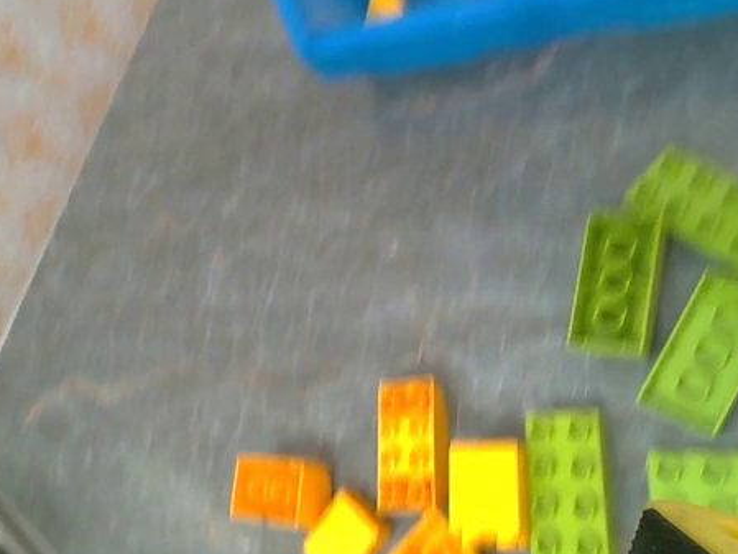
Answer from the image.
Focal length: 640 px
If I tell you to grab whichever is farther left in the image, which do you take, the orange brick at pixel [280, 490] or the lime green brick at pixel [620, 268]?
the orange brick
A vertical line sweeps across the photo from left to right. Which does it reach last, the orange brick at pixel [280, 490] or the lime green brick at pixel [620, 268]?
the lime green brick
